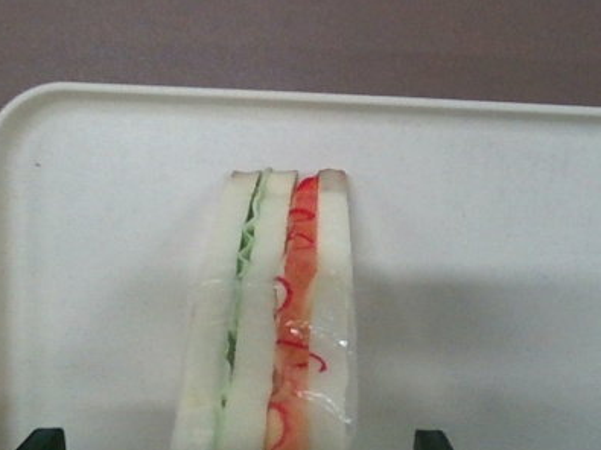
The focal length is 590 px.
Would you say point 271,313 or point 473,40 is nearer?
point 271,313

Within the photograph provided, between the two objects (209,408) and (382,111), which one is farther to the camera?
(382,111)

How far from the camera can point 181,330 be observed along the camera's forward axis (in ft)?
0.793

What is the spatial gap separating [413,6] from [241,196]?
0.333 feet

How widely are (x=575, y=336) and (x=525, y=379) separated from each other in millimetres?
27

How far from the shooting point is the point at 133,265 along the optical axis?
240 mm

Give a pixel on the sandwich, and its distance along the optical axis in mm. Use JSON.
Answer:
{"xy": [271, 380], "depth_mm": 161}

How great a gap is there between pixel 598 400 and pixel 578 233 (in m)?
0.071

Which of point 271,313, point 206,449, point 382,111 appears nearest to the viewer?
point 206,449

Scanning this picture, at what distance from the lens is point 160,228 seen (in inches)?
9.44

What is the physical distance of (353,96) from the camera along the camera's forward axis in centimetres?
23.1

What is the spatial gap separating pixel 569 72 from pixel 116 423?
235mm

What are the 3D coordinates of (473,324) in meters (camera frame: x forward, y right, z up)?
(0.242, 0.071, -0.041)

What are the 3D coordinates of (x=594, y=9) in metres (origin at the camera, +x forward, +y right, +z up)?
(0.237, 0.116, 0.085)

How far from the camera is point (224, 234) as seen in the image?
21.3cm

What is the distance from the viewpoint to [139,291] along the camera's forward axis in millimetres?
241

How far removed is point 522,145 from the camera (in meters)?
0.239

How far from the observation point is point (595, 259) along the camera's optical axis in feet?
0.793
